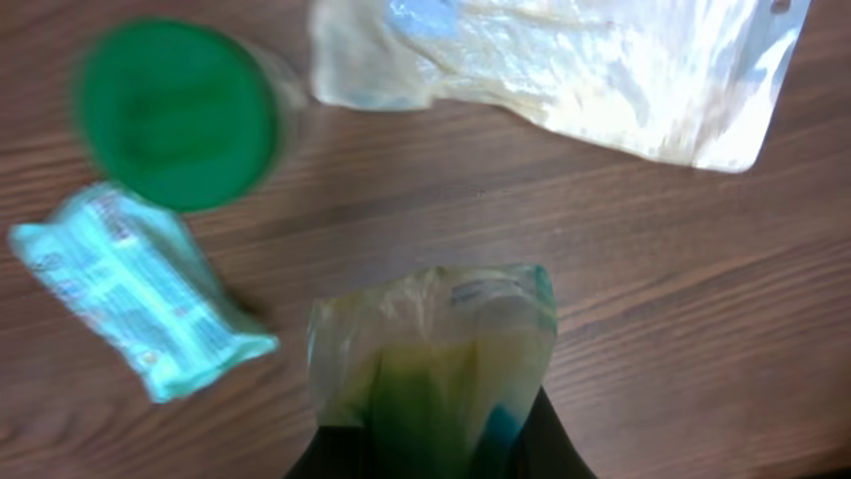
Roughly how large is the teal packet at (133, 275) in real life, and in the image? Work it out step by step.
Physical span ≈ 12.1 cm
Edges: (67, 204), (224, 372)
Span in pixels = sqrt((224 - 67)^2 + (372 - 204)^2) = 230 px
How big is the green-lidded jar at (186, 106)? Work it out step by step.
Physical span ≈ 6.4 cm
Edges: (147, 198), (218, 32)
Span in pixels = sqrt((218 - 147)^2 + (198 - 32)^2) = 181 px
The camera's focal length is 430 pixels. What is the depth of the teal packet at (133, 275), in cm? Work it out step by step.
Distance from the camera = focal length * physical span / span in pixels = 430 * 12.1 / 230 = 22.6 cm
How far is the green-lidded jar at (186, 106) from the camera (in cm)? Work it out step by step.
Distance from the camera = focal length * physical span / span in pixels = 430 * 6.4 / 181 = 15.2 cm
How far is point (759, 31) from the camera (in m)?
0.20
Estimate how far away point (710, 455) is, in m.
0.33
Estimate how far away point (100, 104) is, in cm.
14.5
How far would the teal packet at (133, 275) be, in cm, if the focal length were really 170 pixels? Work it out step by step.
Distance from the camera = focal length * physical span / span in pixels = 170 * 12.1 / 230 = 8.9 cm
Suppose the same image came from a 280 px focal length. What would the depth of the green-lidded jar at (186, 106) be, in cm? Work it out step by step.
Distance from the camera = focal length * physical span / span in pixels = 280 * 6.4 / 181 = 9.9 cm
